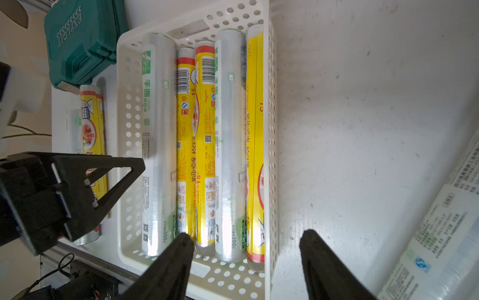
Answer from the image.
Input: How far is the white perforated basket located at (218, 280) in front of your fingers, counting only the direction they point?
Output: 6.3 centimeters
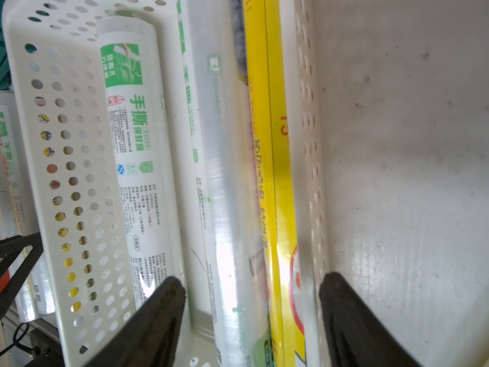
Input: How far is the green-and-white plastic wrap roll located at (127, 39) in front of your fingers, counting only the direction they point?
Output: 14.3 centimeters
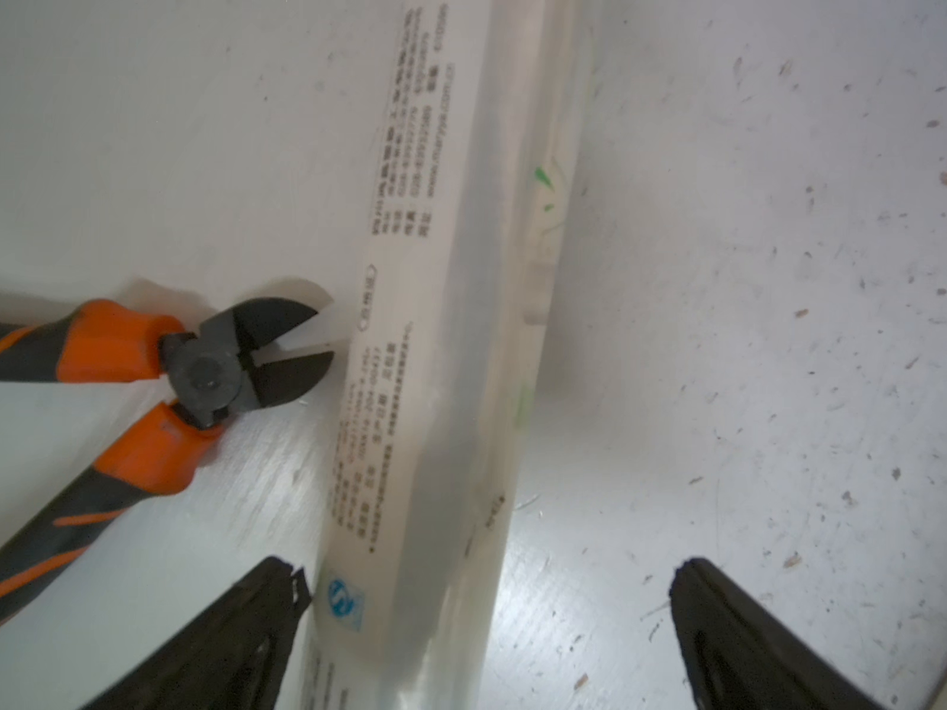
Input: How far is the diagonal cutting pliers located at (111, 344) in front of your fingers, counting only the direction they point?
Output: 2.5 centimeters
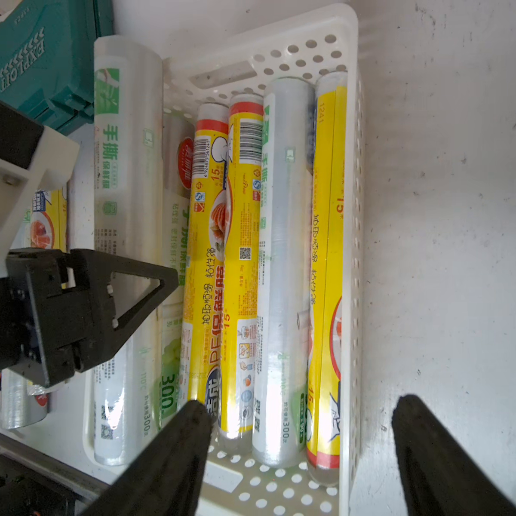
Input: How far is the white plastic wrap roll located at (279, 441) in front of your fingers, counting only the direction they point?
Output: 8.6 centimeters
